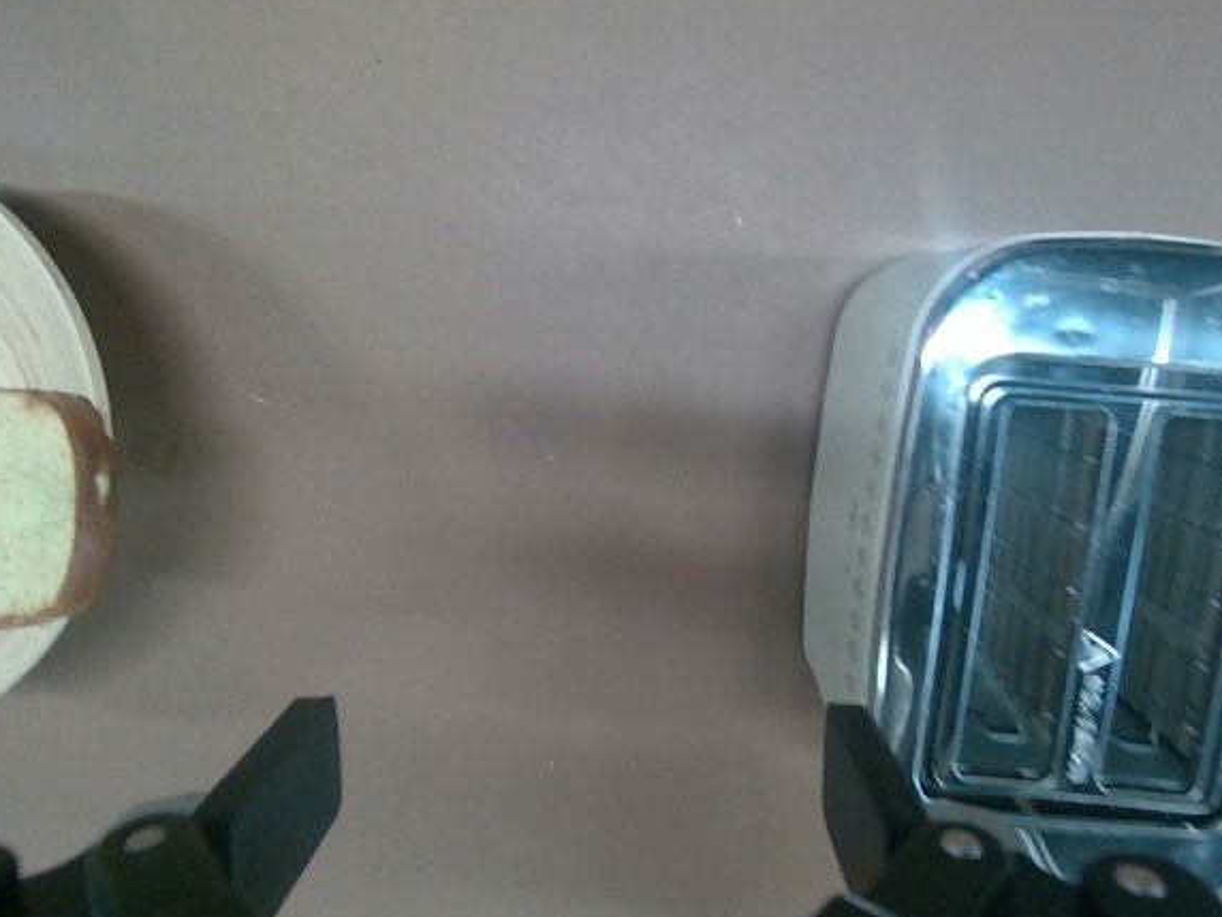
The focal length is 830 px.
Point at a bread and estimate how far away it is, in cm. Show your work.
Position in the image: (33, 449)
Opposite edges: (35, 392), (35, 623)
Size in the image = 623 − 392 = 231 px
Real size ≈ 12.5 cm
Depth = focal length × real size ÷ size in the image = 830 × 12.5 ÷ 231 = 44.9 cm
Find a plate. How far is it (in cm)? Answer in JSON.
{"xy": [24, 334], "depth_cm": 45.5}
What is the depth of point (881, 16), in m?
0.434
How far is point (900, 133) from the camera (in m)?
0.442
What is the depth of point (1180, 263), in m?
0.272
